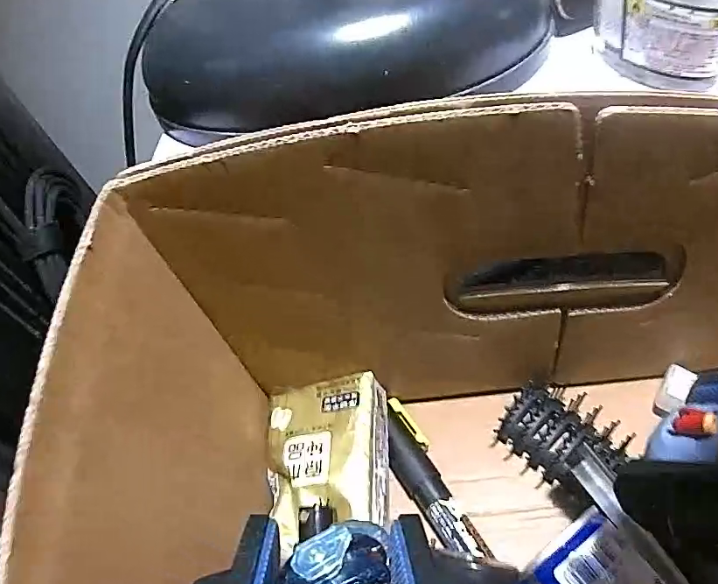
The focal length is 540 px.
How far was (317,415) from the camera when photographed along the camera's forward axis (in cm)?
21.5

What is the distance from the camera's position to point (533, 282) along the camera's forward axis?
0.18 meters

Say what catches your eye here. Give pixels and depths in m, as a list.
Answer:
- black marker (430, 484): 0.210 m
- gold snack packet (330, 453): 0.201 m
- open cardboard box (128, 353): 0.137 m

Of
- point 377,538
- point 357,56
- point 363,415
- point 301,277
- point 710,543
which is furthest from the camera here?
point 363,415

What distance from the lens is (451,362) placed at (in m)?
0.22

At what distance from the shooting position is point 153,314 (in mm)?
154

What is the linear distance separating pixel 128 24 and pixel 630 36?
0.26 metres

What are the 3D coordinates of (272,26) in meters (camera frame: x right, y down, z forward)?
(-0.026, -0.085, 0.155)

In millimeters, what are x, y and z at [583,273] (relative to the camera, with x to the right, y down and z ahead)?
(78, -9, 178)

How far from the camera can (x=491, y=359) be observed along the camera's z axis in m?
0.22

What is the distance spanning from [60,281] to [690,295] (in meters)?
0.25

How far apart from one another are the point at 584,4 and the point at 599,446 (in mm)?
170

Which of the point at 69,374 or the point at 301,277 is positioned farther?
the point at 301,277

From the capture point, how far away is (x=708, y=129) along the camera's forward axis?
12.4cm

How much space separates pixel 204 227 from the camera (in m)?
0.16

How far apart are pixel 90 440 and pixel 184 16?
0.477 feet

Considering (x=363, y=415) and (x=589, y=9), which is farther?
(x=363, y=415)

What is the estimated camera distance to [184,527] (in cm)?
14.4
